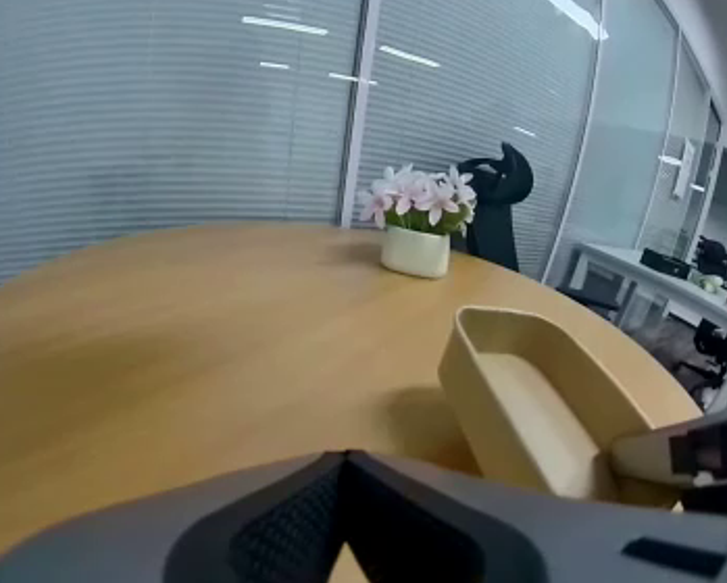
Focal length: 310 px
Can you estimate how far the point at (63, 207) is from the point at (55, 186)?
A: 0.018 metres B: 0.056 metres C: 0.100 metres D: 0.031 metres
Answer: B
whether the point at (361, 223) is farther from the viewer than the point at (78, 357)
A: No B: Yes
Answer: B
distance from the point at (425, 413) to the point at (361, 223)?
A: 0.746 metres B: 1.424 metres
Answer: A
How far away from the viewer does the point at (55, 186) sit?
A: 0.862 metres B: 0.219 metres C: 0.546 metres D: 0.346 metres
Answer: C
Find the distance between the point at (63, 207) and the camera.
A: 0.977 metres B: 0.573 metres
Answer: B
How far into the scene is the point at (238, 203), counting from the camera?
A: 0.771 metres B: 1.316 metres
Answer: A
At what distance from the camera does the point at (592, 392) appear?
A: 0.204 metres B: 0.101 metres
Answer: A
